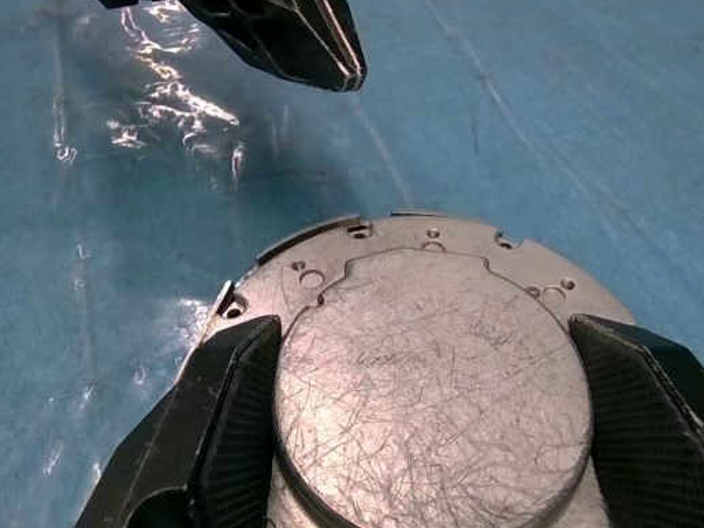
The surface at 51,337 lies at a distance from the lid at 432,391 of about 10.6 centimeters.
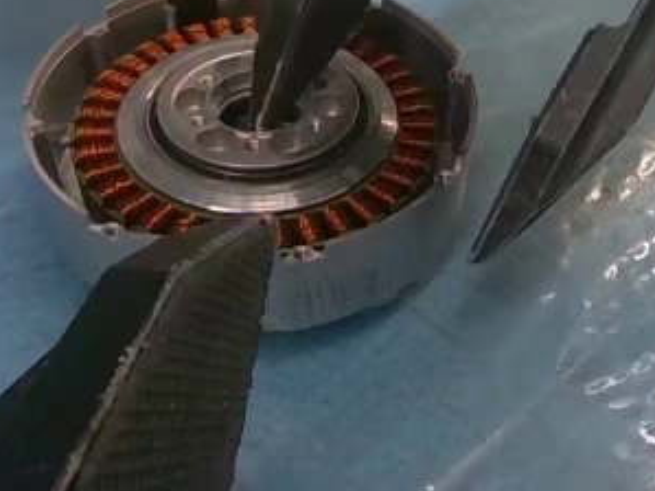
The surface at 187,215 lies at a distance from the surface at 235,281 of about 8.5 centimeters.
